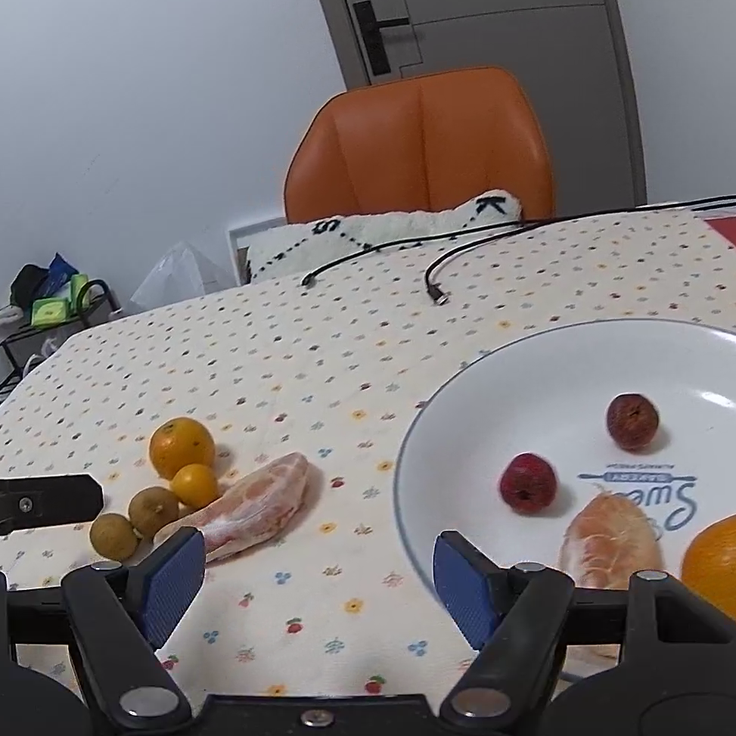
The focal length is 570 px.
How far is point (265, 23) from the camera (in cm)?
141.3
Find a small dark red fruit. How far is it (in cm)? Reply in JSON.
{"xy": [529, 479], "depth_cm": 21.7}
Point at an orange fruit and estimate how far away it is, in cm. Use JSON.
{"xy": [180, 442], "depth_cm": 31.2}
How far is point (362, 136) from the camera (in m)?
0.907
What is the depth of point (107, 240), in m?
1.862
